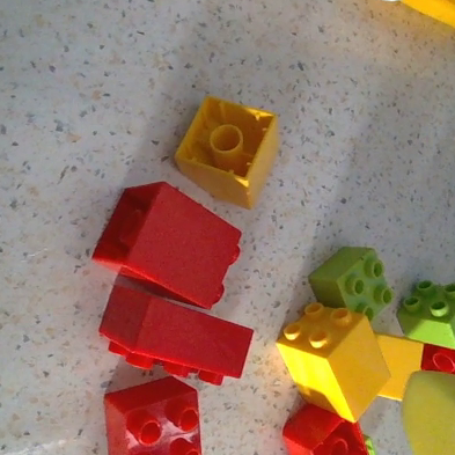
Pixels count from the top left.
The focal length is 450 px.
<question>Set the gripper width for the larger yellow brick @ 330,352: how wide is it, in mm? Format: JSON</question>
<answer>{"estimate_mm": 48}</answer>
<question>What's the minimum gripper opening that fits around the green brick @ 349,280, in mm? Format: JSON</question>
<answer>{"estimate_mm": 35}</answer>
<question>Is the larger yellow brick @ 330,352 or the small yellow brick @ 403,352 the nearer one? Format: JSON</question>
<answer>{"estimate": "larger yellow brick"}</answer>
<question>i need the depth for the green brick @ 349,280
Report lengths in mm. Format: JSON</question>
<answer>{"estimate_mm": 217}</answer>
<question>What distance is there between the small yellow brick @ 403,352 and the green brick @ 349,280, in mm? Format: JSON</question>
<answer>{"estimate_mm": 53}</answer>
